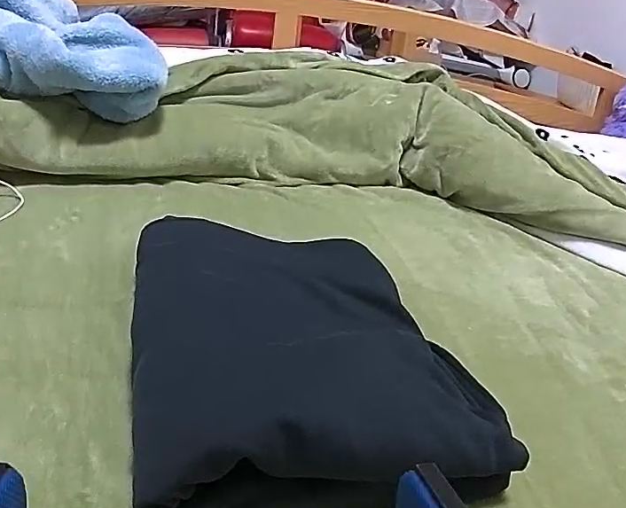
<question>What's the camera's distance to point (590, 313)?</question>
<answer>647 millimeters</answer>
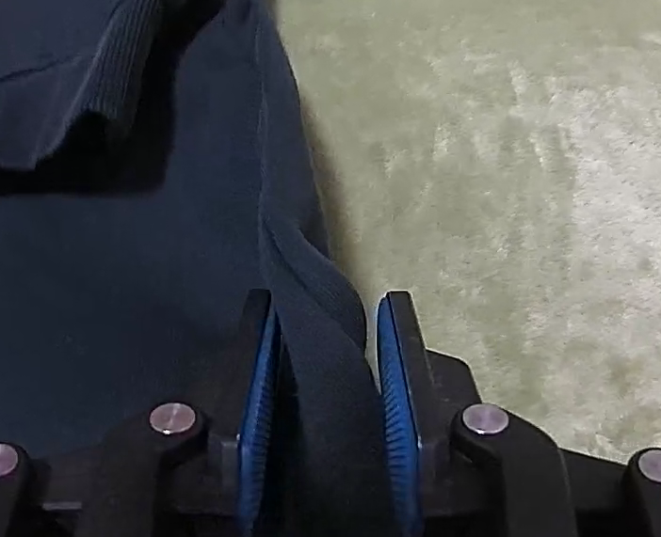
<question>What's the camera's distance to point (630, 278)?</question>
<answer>181 millimeters</answer>
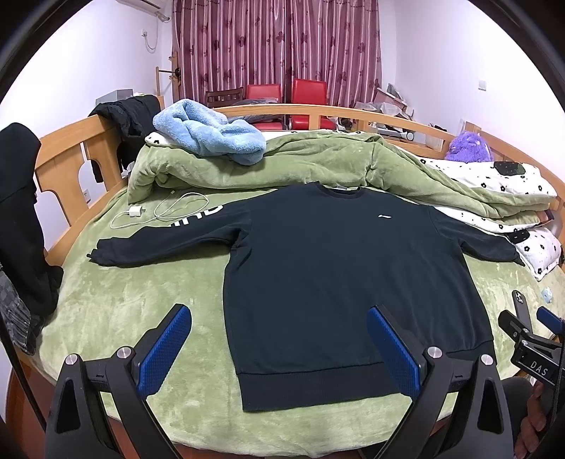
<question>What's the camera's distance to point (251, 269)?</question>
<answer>423 millimeters</answer>
